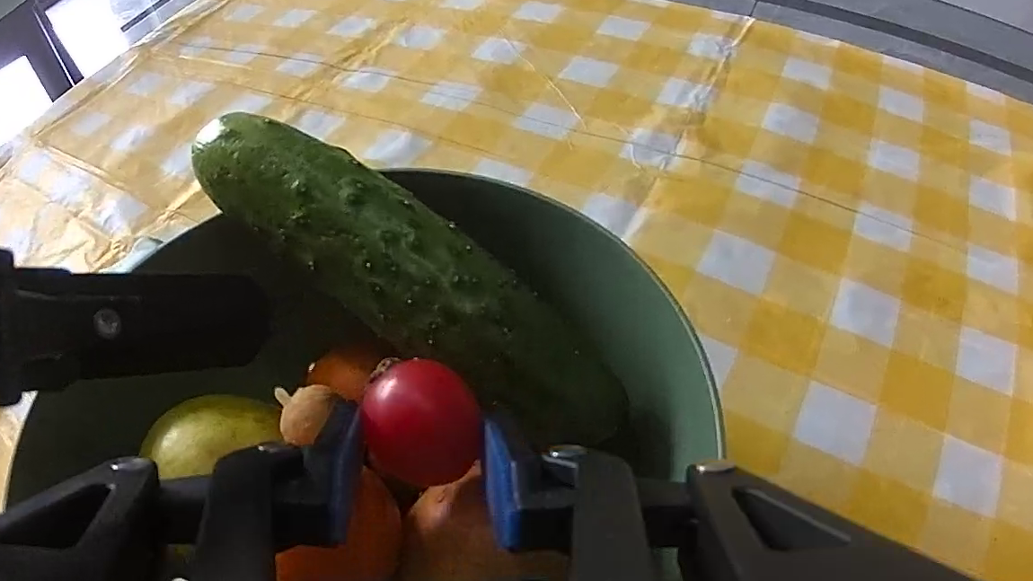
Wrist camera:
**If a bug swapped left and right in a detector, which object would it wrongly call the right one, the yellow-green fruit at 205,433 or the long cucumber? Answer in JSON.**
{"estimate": "the yellow-green fruit"}

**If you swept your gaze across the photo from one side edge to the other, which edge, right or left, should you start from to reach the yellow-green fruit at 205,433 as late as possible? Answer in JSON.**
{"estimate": "right"}

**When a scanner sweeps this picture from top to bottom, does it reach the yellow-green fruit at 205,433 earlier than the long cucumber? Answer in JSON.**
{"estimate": "no"}

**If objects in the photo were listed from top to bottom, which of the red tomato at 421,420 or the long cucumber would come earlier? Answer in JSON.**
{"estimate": "the long cucumber"}

